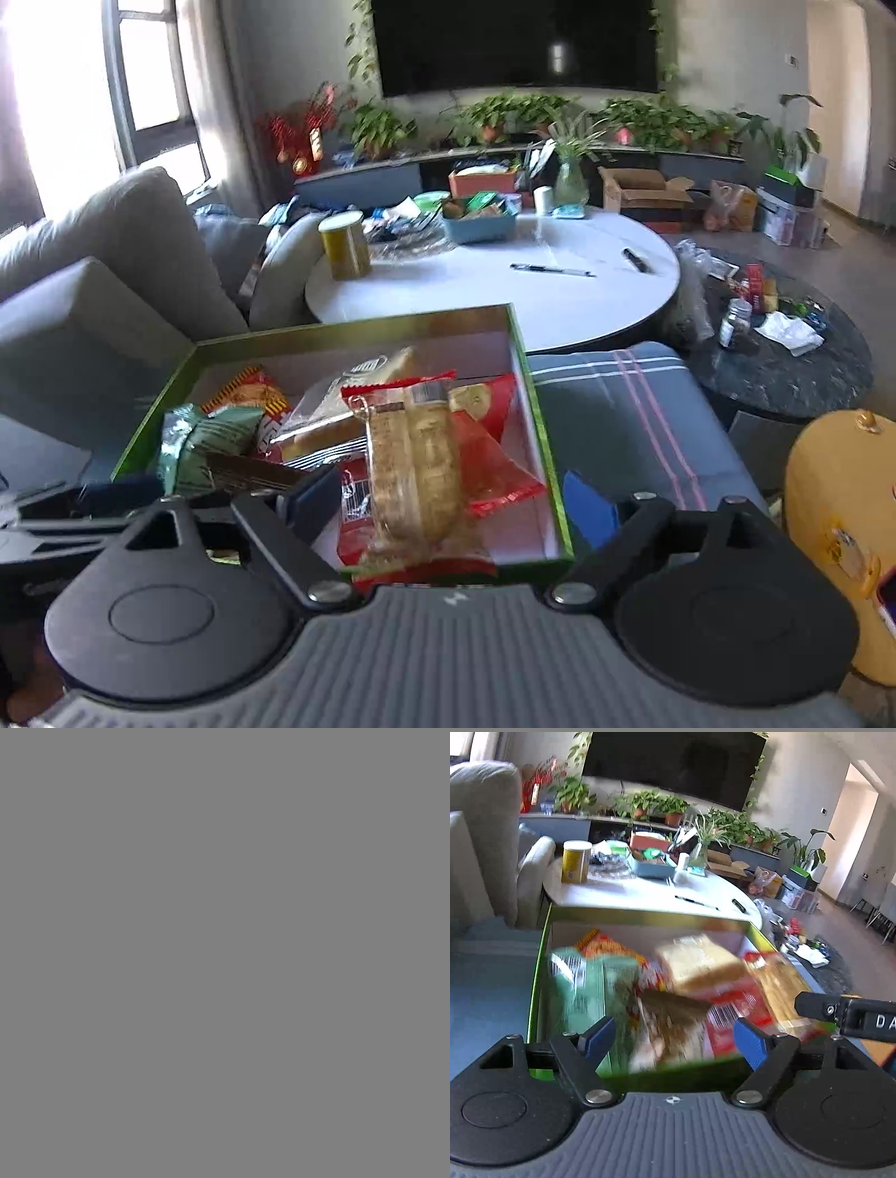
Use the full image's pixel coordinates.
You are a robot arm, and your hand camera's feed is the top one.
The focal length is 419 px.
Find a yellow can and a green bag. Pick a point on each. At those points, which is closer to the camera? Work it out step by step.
Yellow can: pixel (345, 247), depth ≈ 72.2 cm
Green bag: pixel (197, 442), depth ≈ 21.7 cm
Depths: 21.7 < 72.2
Closer: green bag
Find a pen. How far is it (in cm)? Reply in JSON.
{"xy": [552, 270], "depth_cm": 67.8}
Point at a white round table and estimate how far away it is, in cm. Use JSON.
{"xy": [560, 298], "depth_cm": 60.9}
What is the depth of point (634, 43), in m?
1.563
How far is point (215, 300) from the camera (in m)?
0.475
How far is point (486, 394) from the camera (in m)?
0.254
